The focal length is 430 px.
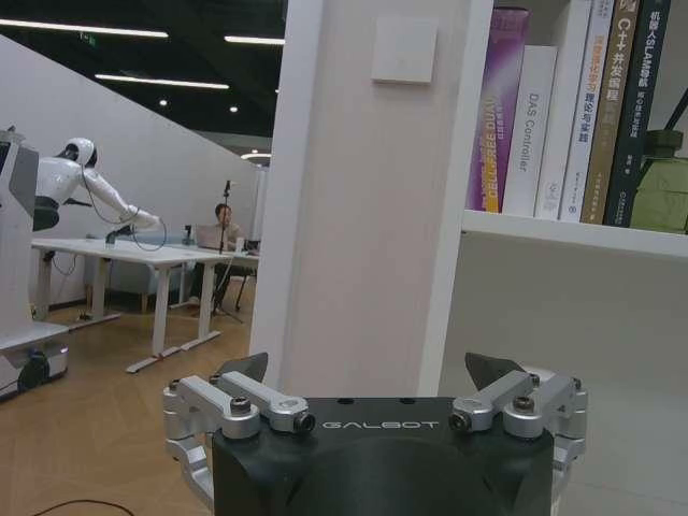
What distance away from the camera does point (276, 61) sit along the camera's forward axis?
590.6cm

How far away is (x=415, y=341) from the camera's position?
24.79 inches

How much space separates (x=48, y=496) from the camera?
1503 mm

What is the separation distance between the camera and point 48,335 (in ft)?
7.522

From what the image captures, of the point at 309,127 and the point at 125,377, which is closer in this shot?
the point at 309,127

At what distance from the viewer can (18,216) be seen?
2080mm

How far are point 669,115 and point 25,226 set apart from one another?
2579mm

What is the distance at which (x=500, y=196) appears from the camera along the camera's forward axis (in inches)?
16.47

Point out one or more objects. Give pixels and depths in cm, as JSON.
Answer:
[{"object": "shelf post", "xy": [376, 192], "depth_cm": 62.6}]

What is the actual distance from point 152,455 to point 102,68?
6.590 m

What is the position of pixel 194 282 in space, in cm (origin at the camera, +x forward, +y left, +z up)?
(472.0, 168.7, -21.4)

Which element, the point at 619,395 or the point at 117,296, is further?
the point at 117,296

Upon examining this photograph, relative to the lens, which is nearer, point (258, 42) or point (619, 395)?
point (619, 395)

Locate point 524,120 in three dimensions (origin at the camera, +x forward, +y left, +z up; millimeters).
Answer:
(410, -176, 139)

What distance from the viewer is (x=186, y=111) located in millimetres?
6271

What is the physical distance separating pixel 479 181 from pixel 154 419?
2205 mm

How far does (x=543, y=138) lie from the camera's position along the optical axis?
1.336ft

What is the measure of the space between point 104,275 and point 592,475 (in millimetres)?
3816
